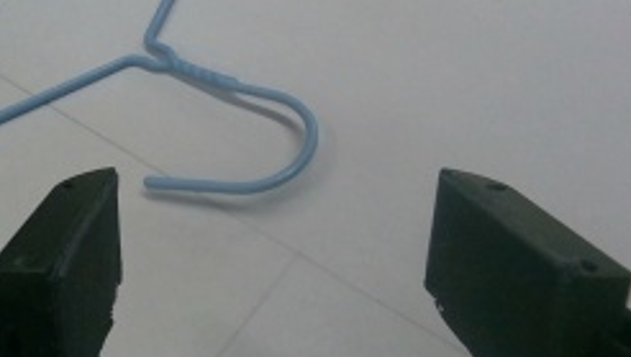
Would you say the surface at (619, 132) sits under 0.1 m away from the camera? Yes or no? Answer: no
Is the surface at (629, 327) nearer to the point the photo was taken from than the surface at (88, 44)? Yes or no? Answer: yes
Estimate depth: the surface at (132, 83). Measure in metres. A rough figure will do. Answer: 0.23 m
